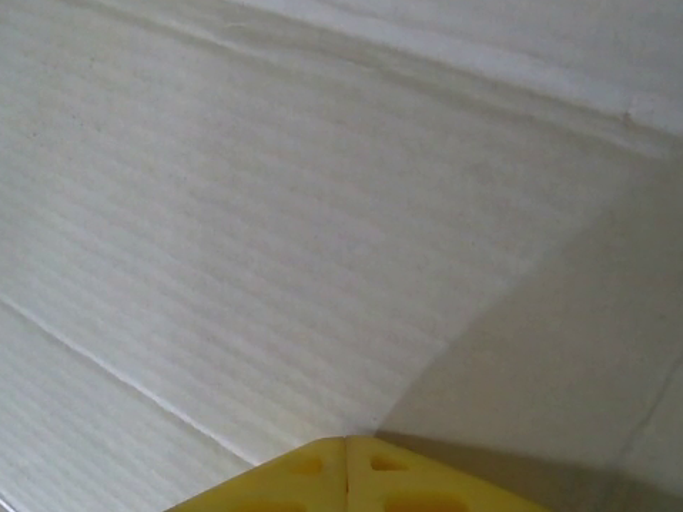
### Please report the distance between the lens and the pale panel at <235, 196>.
10.1 centimeters

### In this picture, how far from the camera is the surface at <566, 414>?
8.1 centimeters

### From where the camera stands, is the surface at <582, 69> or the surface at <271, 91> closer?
The surface at <582, 69>

